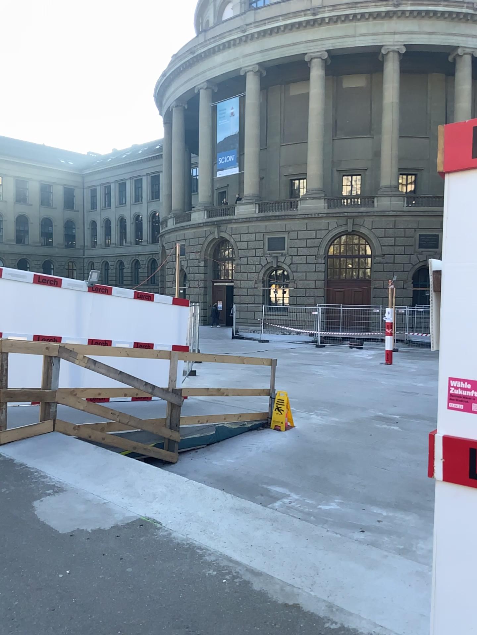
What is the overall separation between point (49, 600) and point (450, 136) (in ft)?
9.00

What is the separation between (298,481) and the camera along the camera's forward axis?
13.6 ft

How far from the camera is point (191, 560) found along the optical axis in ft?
9.83

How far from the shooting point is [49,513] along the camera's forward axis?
361 cm

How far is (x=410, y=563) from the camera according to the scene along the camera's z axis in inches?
116

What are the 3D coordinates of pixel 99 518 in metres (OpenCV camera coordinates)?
(-0.93, 1.40, 3.54)

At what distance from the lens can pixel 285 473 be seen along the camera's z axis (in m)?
4.28

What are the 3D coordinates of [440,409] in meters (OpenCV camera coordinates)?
(0.65, 0.32, 1.68)

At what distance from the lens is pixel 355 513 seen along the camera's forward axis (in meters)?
3.56

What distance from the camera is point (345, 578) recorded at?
2.81m

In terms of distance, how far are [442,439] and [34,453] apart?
407 cm

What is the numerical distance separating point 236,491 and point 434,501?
8.06ft

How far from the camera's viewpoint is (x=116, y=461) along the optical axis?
4.64 meters

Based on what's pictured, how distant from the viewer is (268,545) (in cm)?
316

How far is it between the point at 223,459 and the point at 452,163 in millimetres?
3636

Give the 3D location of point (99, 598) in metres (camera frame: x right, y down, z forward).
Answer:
(-0.70, 1.45, 2.65)
